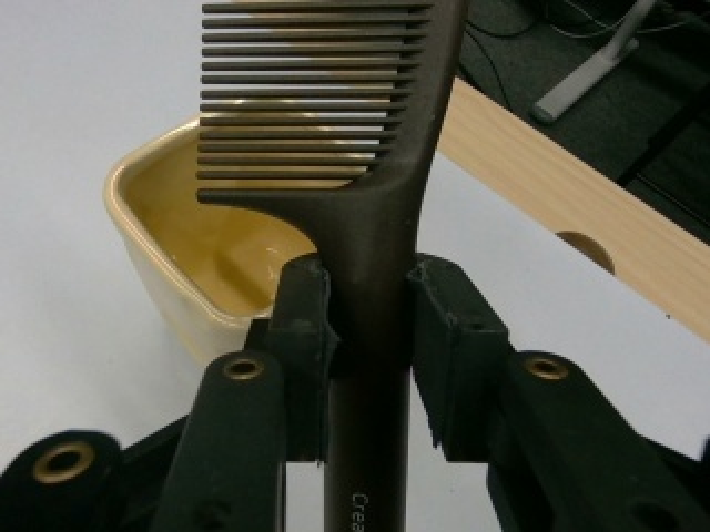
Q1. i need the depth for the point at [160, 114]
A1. 12.3 in

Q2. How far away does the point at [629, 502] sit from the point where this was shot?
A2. 1.9 in

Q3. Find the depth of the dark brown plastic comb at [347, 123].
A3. 3.7 in

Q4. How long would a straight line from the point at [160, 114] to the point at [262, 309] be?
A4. 6.3 in

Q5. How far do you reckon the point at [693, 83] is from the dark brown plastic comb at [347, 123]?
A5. 72.4 in

